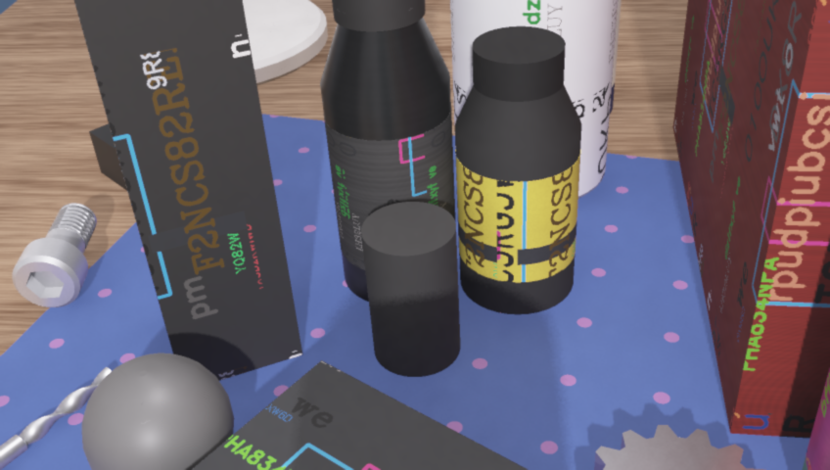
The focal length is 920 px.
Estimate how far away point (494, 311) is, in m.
0.335
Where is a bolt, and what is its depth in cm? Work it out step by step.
Position in the image: (57, 259)
Endpoints: (33, 241), (87, 268)
Size in pixels = sqrt((87 - 33)^2 + (268 - 241)^2) = 60 px
Real size ≈ 2.2 cm
Distance = focal length * real size / size in pixels = 920 * 2.2 / 60 = 33.7 cm
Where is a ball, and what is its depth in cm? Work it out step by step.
Position in the image: (156, 415)
Endpoints: (85, 411), (232, 411)
Size in pixels = 232 - 85 = 147 px
Real size ≈ 4.0 cm
Distance = focal length * real size / size in pixels = 920 * 4.0 / 147 = 25.0 cm
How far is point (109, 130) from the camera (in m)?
0.421
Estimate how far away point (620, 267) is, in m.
0.352
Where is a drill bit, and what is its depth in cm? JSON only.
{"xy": [47, 422], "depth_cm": 29.5}
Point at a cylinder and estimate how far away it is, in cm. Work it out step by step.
Position in the image: (412, 287)
Endpoints: (407, 202), (417, 376)
Size in pixels = sqrt((417 - 407)^2 + (376 - 202)^2) = 174 px
Real size ≈ 5.9 cm
Distance = focal length * real size / size in pixels = 920 * 5.9 / 174 = 31.2 cm
